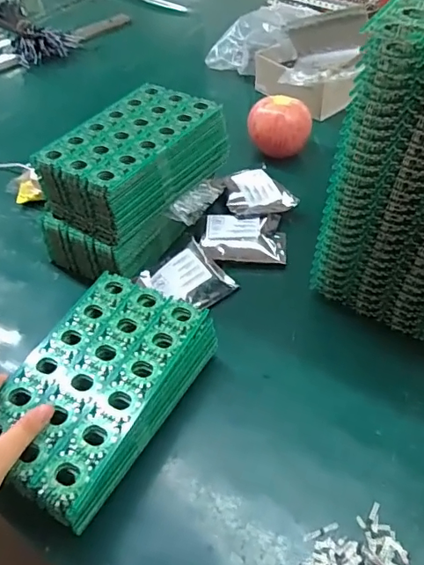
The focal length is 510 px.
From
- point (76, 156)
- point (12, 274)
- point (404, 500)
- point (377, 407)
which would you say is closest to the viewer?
point (404, 500)

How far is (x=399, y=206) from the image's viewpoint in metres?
0.43

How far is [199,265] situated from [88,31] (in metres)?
0.76

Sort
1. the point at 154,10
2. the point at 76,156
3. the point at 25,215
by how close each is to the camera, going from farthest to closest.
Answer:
the point at 154,10 > the point at 25,215 > the point at 76,156

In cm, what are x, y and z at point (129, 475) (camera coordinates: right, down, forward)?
(-6.8, 16.0, 43.2)

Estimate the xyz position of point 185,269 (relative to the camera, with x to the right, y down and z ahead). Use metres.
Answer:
(-0.030, -0.015, 0.573)

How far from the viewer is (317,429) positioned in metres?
0.47

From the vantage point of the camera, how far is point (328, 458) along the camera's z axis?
451 mm

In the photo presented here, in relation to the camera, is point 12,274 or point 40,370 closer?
point 40,370

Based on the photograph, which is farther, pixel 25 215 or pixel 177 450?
pixel 25 215

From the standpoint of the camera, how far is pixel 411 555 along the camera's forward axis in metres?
0.39

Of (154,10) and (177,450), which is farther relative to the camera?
(154,10)

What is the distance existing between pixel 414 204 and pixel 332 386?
0.624ft

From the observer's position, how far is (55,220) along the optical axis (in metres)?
0.59

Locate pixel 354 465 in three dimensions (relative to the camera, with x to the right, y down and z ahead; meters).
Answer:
(0.123, 0.156, 0.445)

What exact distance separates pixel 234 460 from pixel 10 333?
0.940 feet

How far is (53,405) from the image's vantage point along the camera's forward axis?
0.42 meters

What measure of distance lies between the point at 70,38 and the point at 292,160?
0.60 meters

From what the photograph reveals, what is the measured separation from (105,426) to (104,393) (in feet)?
0.10

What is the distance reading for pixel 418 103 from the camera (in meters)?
0.35

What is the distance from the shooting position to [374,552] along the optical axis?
0.40 metres

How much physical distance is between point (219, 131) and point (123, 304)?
0.25 m

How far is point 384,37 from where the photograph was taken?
33.2cm
